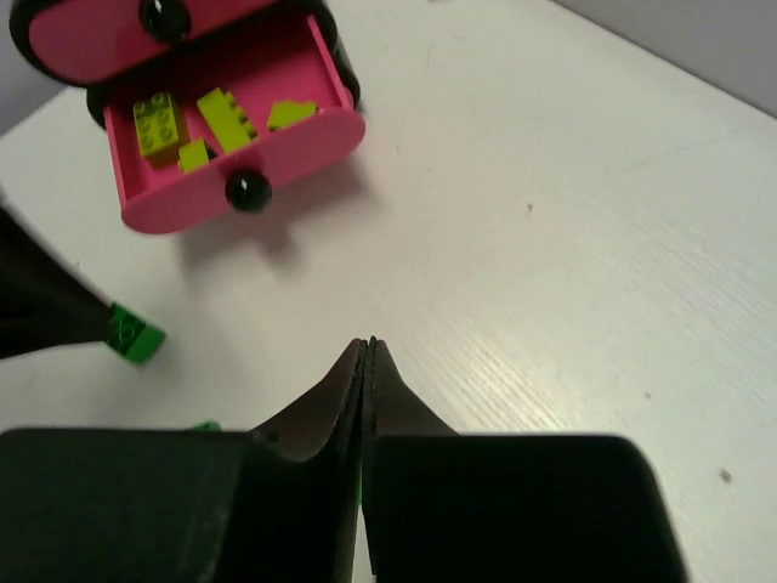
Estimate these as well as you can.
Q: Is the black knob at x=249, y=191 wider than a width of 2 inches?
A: no
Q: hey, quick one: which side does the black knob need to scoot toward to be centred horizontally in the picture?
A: right
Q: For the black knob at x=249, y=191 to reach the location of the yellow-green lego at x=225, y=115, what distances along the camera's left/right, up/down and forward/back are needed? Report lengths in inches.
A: left by 1.0 inches, up by 2.3 inches and forward by 0.9 inches
